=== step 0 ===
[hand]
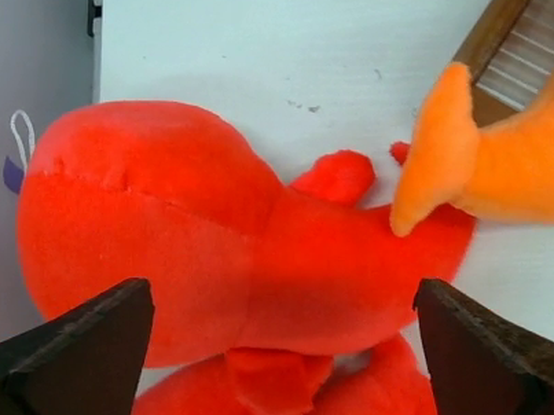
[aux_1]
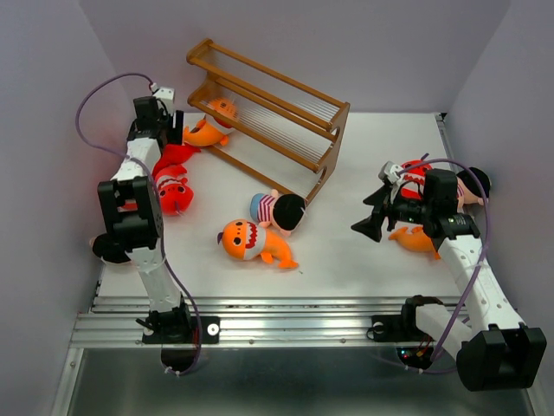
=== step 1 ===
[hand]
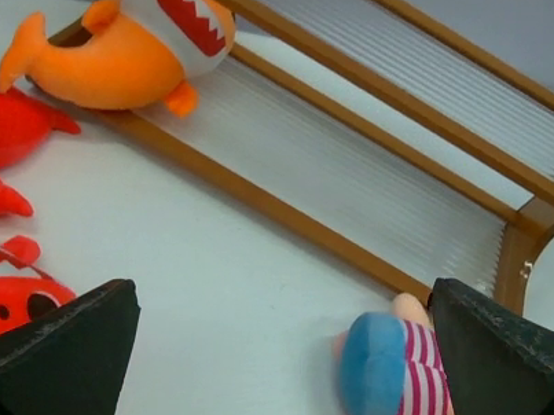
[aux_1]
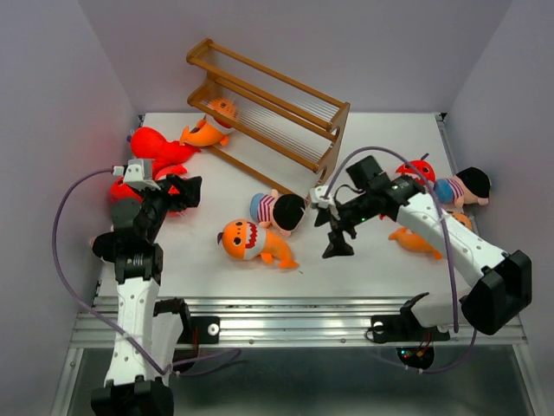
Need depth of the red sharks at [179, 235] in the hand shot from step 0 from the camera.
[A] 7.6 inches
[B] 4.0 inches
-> A
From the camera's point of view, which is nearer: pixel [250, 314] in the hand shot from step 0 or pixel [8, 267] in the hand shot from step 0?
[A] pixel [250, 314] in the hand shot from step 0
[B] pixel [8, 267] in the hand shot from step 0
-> A
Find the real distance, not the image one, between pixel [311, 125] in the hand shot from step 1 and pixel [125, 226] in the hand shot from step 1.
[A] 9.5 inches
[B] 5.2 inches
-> A
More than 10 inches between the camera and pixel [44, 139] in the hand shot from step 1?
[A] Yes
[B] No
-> A
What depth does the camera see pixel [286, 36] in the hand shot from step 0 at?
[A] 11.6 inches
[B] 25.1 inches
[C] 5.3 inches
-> A
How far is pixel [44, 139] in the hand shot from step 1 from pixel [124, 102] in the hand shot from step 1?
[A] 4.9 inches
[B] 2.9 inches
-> B
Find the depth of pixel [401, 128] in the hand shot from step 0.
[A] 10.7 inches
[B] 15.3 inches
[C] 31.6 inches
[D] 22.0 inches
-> A
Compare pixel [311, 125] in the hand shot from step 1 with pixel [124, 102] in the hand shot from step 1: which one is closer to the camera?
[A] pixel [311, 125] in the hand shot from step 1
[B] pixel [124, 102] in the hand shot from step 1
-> B
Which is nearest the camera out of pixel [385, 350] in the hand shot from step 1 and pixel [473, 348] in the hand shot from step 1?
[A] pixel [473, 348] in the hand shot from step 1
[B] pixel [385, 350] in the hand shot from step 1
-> A
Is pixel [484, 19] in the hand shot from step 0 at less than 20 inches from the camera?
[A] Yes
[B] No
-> A
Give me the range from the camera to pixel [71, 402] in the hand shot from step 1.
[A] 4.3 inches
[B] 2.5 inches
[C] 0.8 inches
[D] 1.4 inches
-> A
